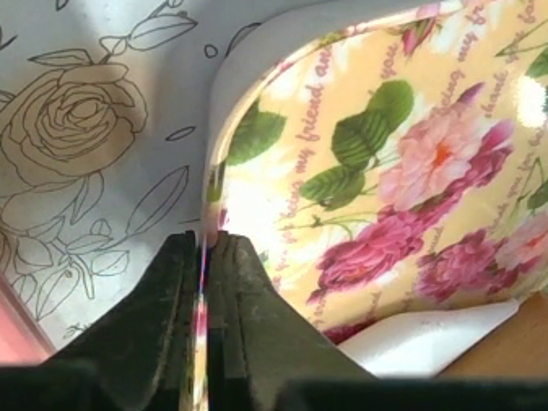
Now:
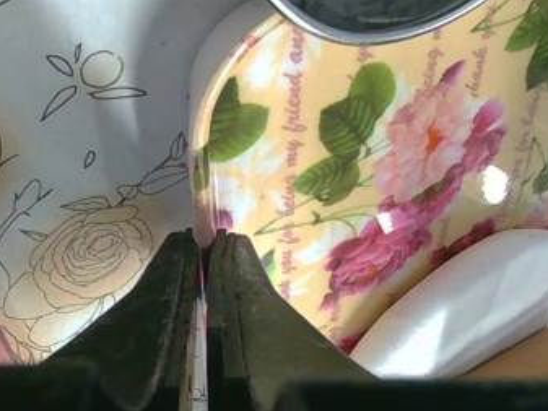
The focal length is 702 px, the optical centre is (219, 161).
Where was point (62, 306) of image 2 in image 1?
[39, 183]
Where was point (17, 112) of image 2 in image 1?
out of view
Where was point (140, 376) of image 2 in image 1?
on the gripper
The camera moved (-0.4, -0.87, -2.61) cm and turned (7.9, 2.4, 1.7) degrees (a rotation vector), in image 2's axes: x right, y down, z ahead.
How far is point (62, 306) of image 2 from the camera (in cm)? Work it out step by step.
Same point in image 1: (39, 183)
Lens distortion: small
With the camera's turn undone = (39, 183) rotated by (-7.9, -2.4, -1.7) degrees = (7, 288)
Disparity in x = 7 − 62 = -55 px
Pixels from centre = 7 − 219 = -212 px
Depth = (focal length × move right − pixels from centre × move ahead) / disparity = (702 × (-0.4) − (-212) × (-2.61)) / (-55) = (-280.8 − 553.32) / (-55) = -834.12 / (-55) = 15.2 cm
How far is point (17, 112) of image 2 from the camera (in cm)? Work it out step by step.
Same point in image 1: out of view, so can't triangulate
Estimated depth ≈ 11.9 cm
